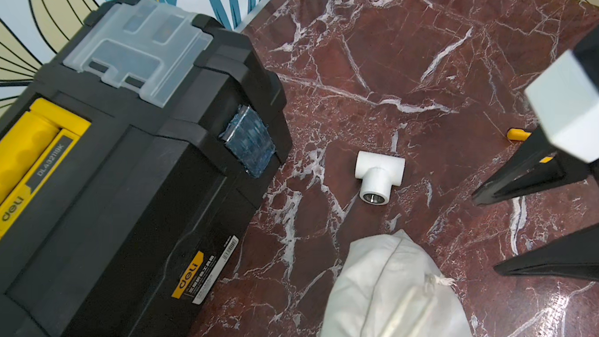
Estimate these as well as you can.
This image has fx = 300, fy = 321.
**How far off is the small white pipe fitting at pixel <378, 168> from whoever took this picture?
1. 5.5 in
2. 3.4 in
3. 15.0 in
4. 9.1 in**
3

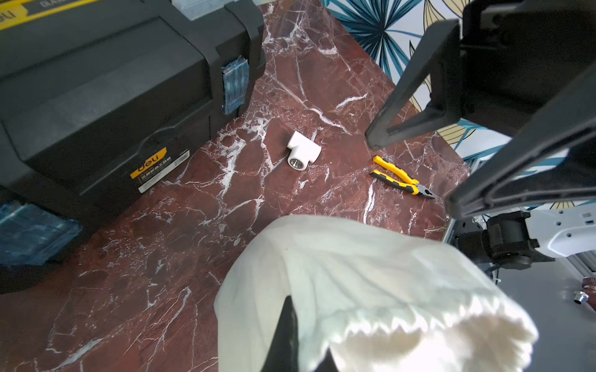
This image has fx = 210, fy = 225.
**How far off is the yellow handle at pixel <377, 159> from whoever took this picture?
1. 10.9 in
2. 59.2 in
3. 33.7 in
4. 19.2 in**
4

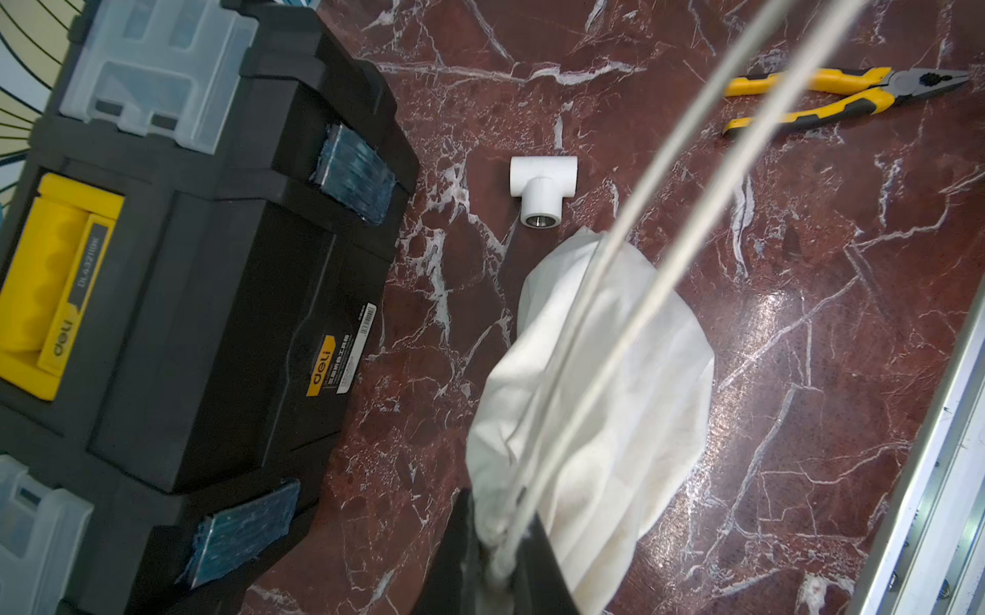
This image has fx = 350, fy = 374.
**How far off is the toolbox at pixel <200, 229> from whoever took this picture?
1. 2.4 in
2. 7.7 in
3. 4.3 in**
2

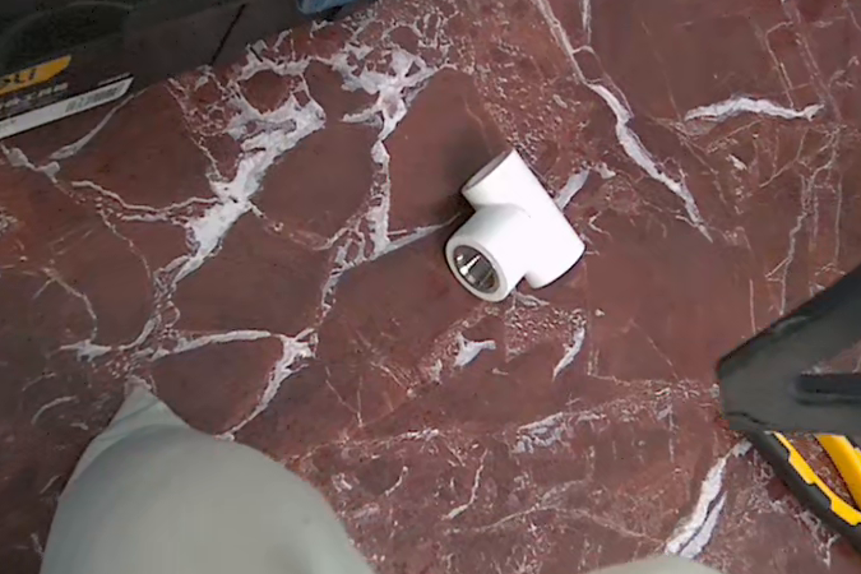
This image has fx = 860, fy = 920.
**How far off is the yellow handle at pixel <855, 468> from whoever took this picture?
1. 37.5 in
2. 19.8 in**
2

